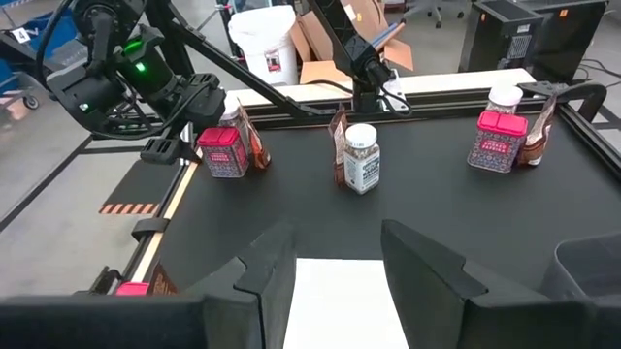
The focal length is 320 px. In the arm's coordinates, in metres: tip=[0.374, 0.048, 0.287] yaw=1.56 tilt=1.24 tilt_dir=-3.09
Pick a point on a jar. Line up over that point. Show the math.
Jar: at (361, 154)
Spot straight below the gripper: below the picture
Gap right in the picture ≈ 0.030 m
Gap up in the picture ≈ 0.298 m
Picture right, in the arm's axes = (cos(yaw), sin(yaw)) = (cos(1.56), sin(1.56)) = (0.011, 1.000)
Picture up, in the arm's axes = (-sin(yaw), cos(yaw)) = (-1.000, 0.011)
Move = gap right × picture right + gap up × picture up = 0.030 × (0.011, 1.000) + 0.298 × (-1.000, 0.011) = (-0.298, 0.033) m
New position = tip + move = (0.374, 0.048) + (-0.298, 0.033) = (0.076, 0.081) m
Length of the move = √((-0.298)² + 0.033²) = 0.300 m
Lined up to begin with (within 0.02 m)? 0.300 ≥ 0.02, so no
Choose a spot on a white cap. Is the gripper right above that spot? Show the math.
White cap: at (361, 134)
Spot straight below the gripper: below the picture
Gap right in the picture ≈ 0.034 m
Gap up in the picture ≈ 0.317 m
Picture right, in the arm's axes = (cos(yaw), sin(yaw)) = (cos(1.56), sin(1.56)) = (0.011, 1.000)
Picture up, in the arm's axes = (-sin(yaw), cos(yaw)) = (-1.000, 0.011)
Move = gap right × picture right + gap up × picture up = 0.034 × (0.011, 1.000) + 0.317 × (-1.000, 0.011) = (-0.317, 0.037) m
New position = tip + move = (0.374, 0.048) + (-0.317, 0.037) = (0.057, 0.085) m
Length of the move = √((-0.317)² + 0.037²) = 0.319 m
Lined up (within 0.02 m)? 0.319 ≥ 0.02, so no
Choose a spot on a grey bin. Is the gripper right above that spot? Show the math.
Grey bin: at (583, 272)
Spot straight below the gripper: below the picture
Gap right in the picture ≈ 0.256 m
Gap up in the picture ≈ 0.127 m
Picture right, in the arm's axes = (cos(yaw), sin(yaw)) = (cos(1.56), sin(1.56)) = (0.011, 1.000)
Picture up, in the arm's axes = (-sin(yaw), cos(yaw)) = (-1.000, 0.011)
Move = gap right × picture right + gap up × picture up = 0.256 × (0.011, 1.000) + 0.127 × (-1.000, 0.011) = (-0.124, 0.257) m
New position = tip + move = (0.374, 0.048) + (-0.124, 0.257) = (0.250, 0.305) m
Length of the move = √((-0.124)² + 0.257²) = 0.285 m
Lined up (within 0.02 m)? 0.285 ≥ 0.02, so no
